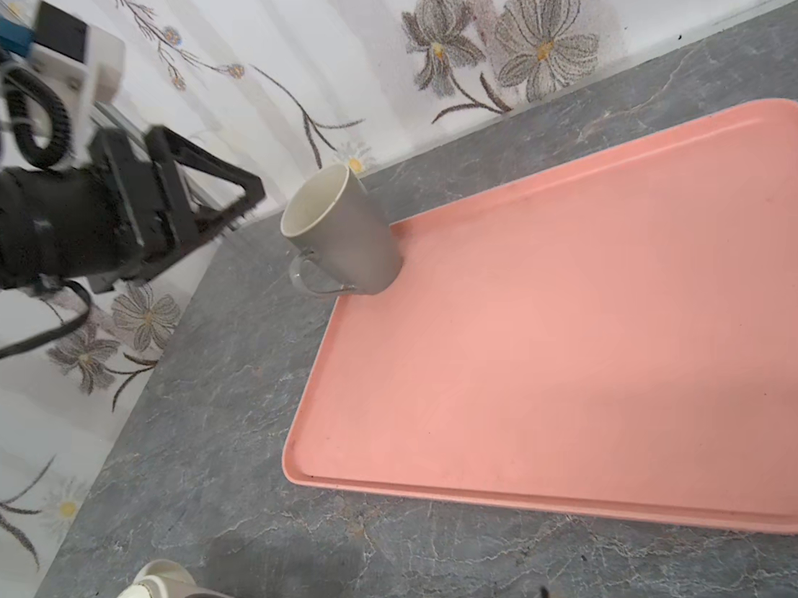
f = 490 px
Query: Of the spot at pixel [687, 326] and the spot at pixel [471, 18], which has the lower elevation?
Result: spot at pixel [687, 326]
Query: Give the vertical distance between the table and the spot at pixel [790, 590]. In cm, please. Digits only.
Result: 0.0
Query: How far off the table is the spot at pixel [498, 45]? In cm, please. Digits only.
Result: 4.5
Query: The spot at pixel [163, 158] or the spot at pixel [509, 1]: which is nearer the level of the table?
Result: spot at pixel [509, 1]
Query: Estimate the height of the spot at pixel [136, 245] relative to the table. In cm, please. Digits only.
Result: 21.6
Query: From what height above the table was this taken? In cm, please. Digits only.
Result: 27.9
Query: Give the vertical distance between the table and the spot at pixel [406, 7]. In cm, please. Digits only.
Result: 11.8
